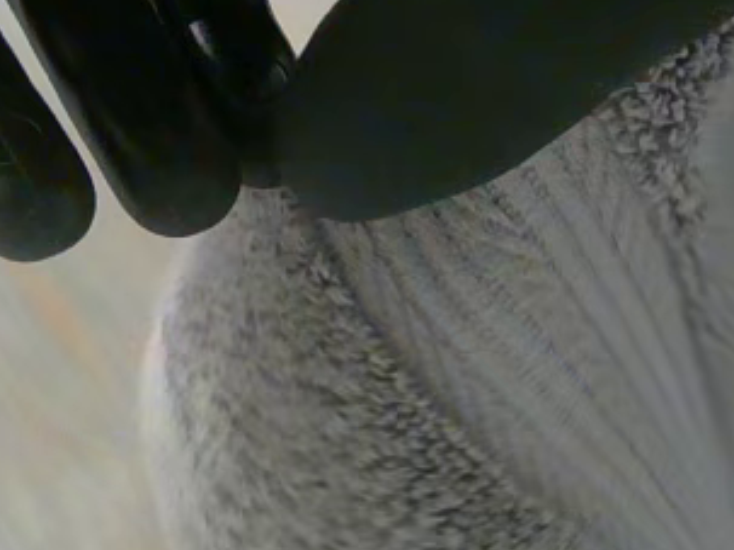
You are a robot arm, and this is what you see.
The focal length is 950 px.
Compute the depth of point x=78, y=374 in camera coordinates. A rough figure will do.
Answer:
Roughly 22in from the viewpoint.
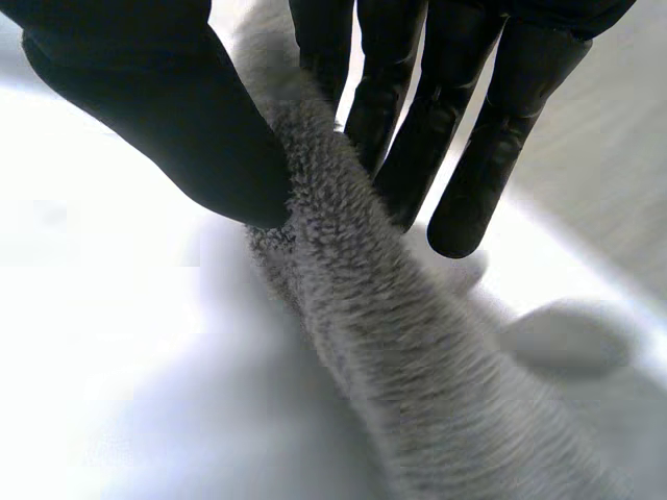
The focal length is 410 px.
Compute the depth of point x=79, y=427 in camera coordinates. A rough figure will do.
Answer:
Roughly 7in from the viewpoint.
